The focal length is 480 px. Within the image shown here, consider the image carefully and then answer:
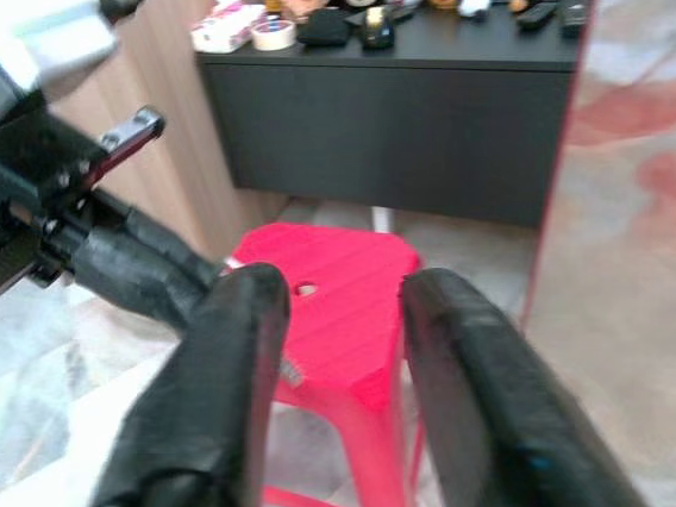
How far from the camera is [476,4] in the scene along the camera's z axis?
96.8 centimetres

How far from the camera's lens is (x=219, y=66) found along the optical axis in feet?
3.340

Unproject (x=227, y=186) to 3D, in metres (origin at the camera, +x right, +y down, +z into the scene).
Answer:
(-0.279, -0.170, 1.221)

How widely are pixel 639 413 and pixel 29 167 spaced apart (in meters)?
0.353

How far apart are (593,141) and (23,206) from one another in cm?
23.0

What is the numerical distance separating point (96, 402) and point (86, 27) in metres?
1.110

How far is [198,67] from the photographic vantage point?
1.050m

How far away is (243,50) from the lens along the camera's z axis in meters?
1.007

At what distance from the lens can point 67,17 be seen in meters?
0.131

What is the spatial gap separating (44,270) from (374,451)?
0.490 metres

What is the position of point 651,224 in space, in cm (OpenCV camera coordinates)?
(14.9, -1.4, 23.3)

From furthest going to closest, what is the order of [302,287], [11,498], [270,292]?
[11,498], [302,287], [270,292]

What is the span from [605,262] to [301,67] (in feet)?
2.664

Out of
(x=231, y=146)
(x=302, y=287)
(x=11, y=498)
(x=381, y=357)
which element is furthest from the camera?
(x=231, y=146)

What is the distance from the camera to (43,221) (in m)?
0.162

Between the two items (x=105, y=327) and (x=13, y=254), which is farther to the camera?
(x=105, y=327)

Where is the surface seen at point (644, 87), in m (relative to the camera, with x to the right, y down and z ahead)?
(0.124, -0.067, 0.200)

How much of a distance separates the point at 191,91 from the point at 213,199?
0.258m

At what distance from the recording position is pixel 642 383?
0.963 feet

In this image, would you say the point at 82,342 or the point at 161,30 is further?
the point at 82,342

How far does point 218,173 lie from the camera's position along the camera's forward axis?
117.8 centimetres

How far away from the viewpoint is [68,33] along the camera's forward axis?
0.132 metres

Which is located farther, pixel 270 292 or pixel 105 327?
pixel 105 327
